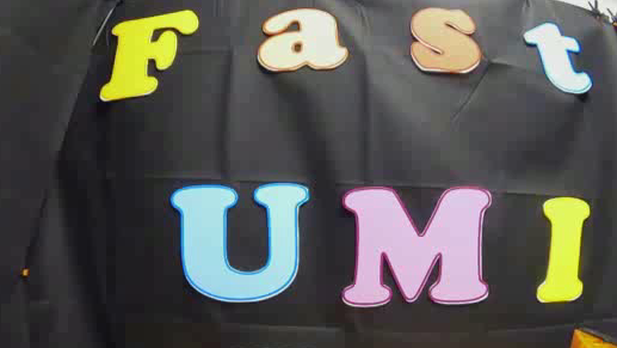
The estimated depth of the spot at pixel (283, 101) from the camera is 895 mm.
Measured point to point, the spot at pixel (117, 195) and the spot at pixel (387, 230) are 622 mm apart.
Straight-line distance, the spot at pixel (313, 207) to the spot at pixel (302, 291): 209 mm.
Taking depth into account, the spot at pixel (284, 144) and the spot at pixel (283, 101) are 122 mm apart.
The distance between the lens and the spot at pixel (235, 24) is 950 mm.
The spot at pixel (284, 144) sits 871 mm from the camera.
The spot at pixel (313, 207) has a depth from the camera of 834 mm.
